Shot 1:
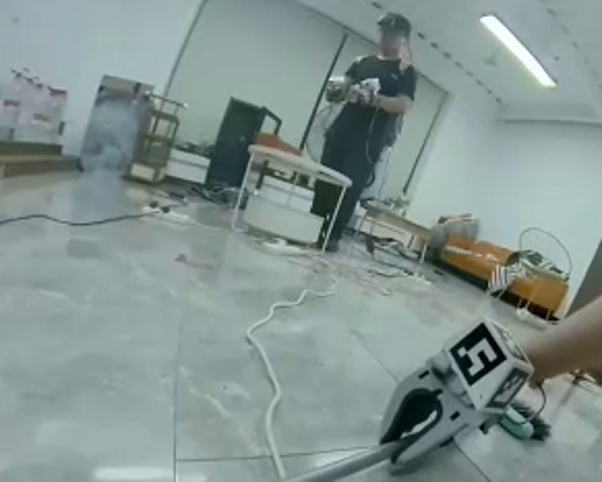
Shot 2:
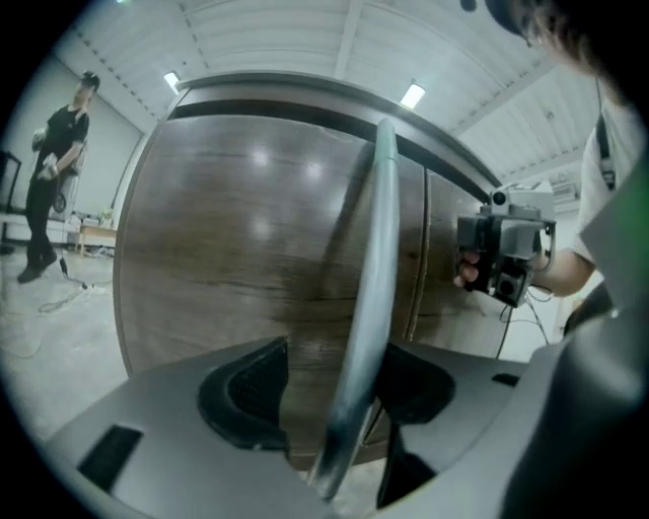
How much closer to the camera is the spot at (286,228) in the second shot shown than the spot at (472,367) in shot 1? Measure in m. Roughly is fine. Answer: 0.1 m
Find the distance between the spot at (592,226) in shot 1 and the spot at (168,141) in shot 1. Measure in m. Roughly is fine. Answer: 5.1 m
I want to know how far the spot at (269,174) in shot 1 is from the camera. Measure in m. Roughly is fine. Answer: 4.3 m
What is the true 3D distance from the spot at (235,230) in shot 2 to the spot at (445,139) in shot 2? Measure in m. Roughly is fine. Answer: 0.3 m
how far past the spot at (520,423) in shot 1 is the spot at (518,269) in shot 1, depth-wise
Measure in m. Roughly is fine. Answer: 2.6 m
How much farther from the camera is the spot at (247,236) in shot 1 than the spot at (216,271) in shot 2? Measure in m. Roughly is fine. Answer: 1.6 m
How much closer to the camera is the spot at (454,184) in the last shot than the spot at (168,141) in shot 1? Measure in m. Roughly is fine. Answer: 3.5 m
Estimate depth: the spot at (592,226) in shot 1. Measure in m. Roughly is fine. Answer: 2.9 m
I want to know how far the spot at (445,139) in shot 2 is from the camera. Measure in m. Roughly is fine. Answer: 0.2 m
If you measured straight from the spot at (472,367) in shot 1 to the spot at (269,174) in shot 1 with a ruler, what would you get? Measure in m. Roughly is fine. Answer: 4.2 m
